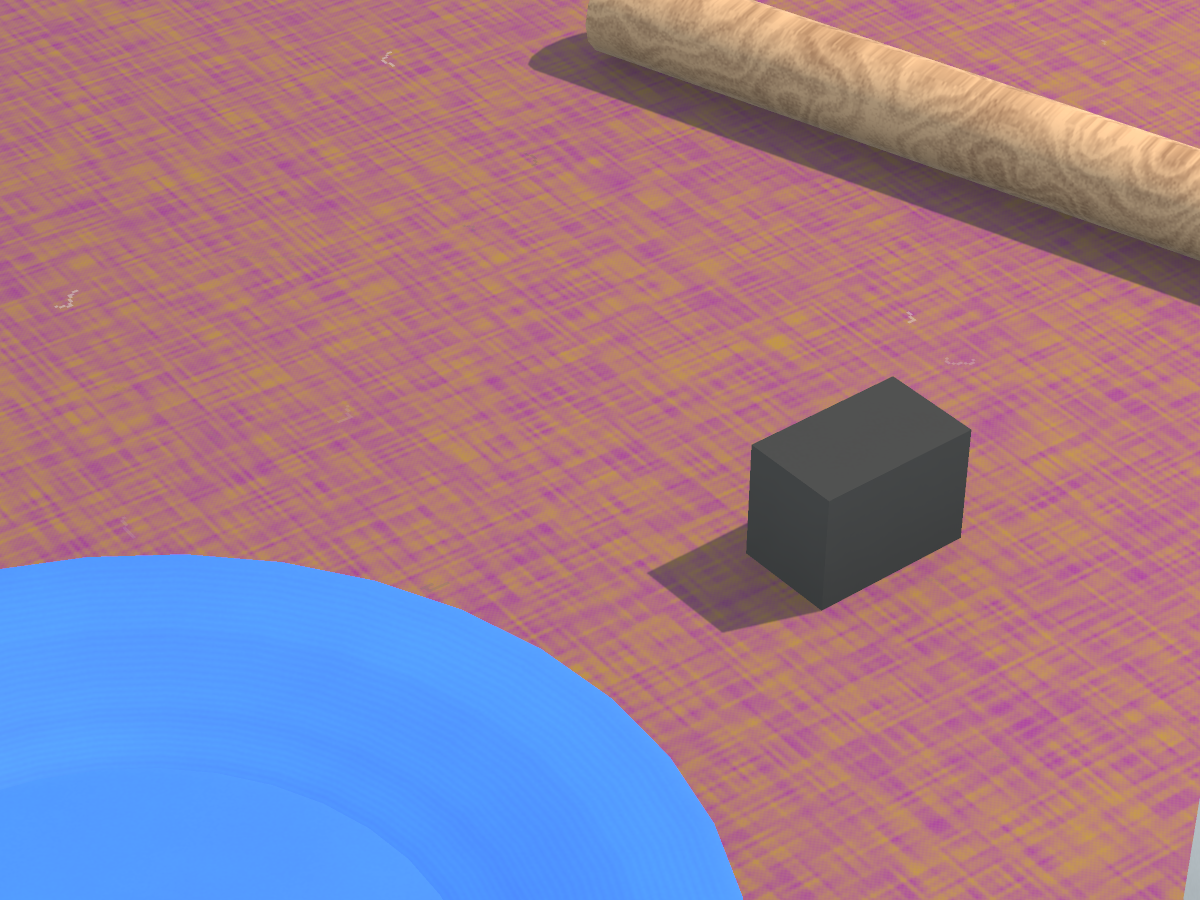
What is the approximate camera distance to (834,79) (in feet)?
2.722

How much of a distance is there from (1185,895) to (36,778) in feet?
0.717

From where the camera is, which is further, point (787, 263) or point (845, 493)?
point (787, 263)

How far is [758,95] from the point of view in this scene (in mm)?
844

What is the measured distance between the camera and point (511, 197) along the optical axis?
0.822m

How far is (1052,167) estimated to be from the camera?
0.804 metres

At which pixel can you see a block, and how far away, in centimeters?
(857,492), 68.5 centimeters

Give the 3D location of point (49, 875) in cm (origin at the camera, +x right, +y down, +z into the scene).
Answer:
(-10.2, 7.9, 62.7)

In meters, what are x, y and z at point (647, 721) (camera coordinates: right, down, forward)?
(0.009, 0.054, 0.670)

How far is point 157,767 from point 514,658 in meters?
0.072

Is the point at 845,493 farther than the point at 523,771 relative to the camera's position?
Yes

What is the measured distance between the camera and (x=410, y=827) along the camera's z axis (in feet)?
2.087

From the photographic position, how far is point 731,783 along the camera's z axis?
0.656 m

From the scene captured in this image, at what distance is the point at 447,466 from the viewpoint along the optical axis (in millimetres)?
736

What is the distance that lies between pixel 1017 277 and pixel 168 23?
0.242 meters

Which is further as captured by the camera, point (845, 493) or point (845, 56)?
point (845, 56)

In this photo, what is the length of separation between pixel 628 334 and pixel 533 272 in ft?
0.110

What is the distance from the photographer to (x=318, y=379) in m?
0.761
